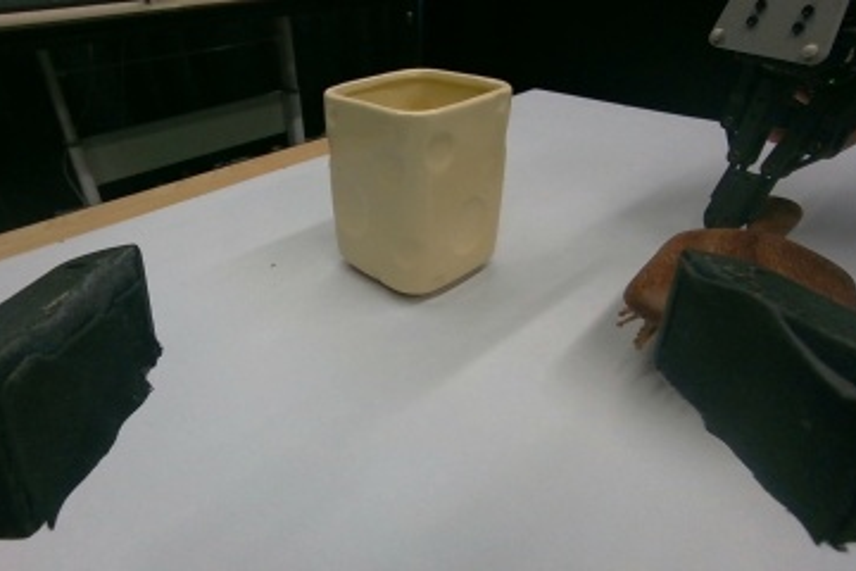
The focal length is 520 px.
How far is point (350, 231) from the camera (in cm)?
31.1
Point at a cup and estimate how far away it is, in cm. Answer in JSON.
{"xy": [414, 120], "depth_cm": 24.1}
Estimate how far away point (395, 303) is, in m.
0.302
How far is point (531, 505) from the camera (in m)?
0.192
